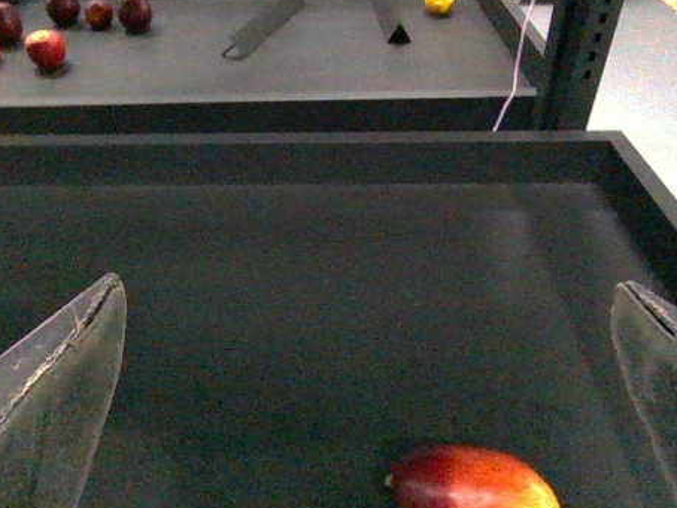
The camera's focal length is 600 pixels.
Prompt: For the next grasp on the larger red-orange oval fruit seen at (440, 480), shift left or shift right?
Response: Right.

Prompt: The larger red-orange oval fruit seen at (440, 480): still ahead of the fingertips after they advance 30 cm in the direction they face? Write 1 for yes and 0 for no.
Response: 0

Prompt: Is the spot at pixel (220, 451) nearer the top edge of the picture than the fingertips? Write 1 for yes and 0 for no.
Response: 0.

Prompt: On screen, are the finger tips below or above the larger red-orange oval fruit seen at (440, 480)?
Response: Above.

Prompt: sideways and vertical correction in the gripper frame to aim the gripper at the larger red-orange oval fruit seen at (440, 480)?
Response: Right: 8.3 cm, then down: 35.9 cm.

